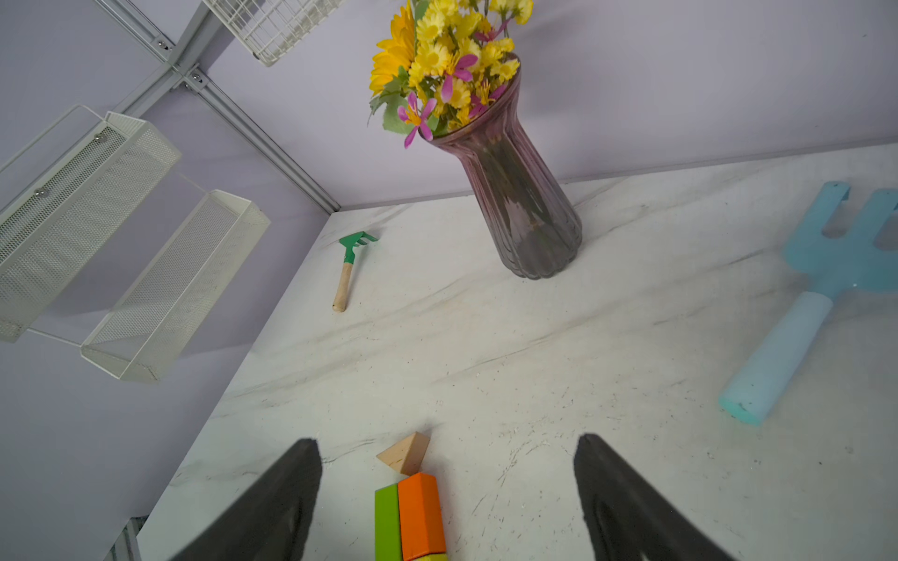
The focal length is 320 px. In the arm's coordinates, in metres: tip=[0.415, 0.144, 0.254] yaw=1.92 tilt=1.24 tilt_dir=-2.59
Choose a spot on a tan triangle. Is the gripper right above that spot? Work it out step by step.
Tan triangle: at (403, 456)
Going straight down, the gripper lands at: (596, 526)
Offset right in the picture ≈ -0.170 m
Offset up in the picture ≈ 0.059 m
Picture right, in the arm's axes = (cos(yaw), sin(yaw)) = (cos(1.92), sin(1.92)) = (-0.342, 0.940)
Picture up, in the arm's axes = (-sin(yaw), cos(yaw)) = (-0.940, -0.342)
Move = offset right × picture right + offset up × picture up = -0.170 × (-0.342, 0.940) + 0.059 × (-0.940, -0.342) = (0.003, -0.180) m
New position = tip + move = (0.415, 0.144) + (0.003, -0.180) = (0.418, -0.036) m
Distance to move = √(0.003² + (-0.180)²) = 0.180 m
Lined up (within 0.02 m)? 0.180 ≥ 0.02, so no
